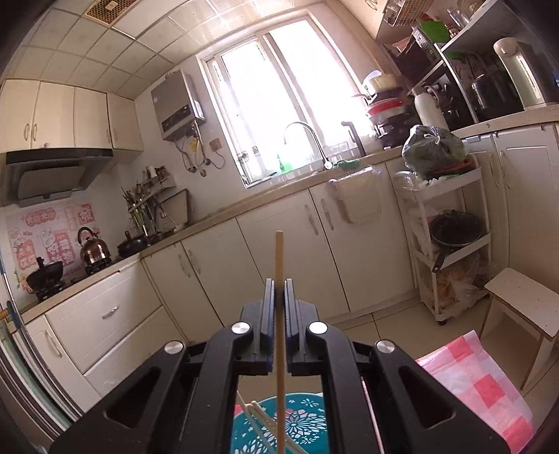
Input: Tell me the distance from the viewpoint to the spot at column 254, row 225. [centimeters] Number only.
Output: 101.2
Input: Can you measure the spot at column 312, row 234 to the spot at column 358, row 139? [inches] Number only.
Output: 29.1
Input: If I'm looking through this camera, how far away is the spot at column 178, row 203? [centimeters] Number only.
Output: 157.5
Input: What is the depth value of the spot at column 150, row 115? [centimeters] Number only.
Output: 150.8
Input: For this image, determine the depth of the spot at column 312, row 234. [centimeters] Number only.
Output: 97.1
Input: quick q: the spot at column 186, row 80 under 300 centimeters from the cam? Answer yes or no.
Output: Yes
